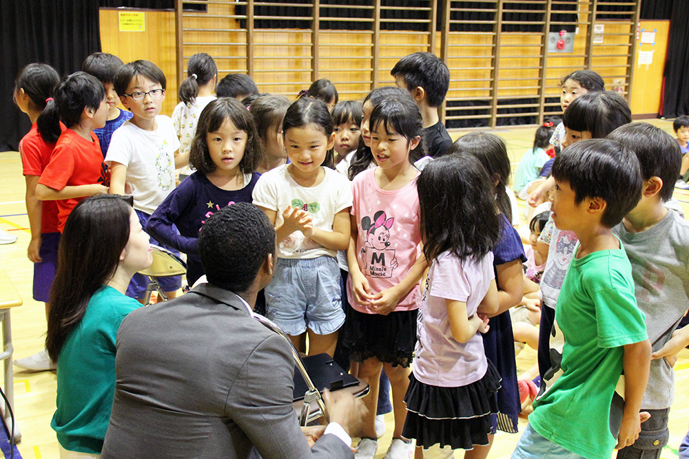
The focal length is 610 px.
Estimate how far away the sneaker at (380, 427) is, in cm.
233.0
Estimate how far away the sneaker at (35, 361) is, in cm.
277.5
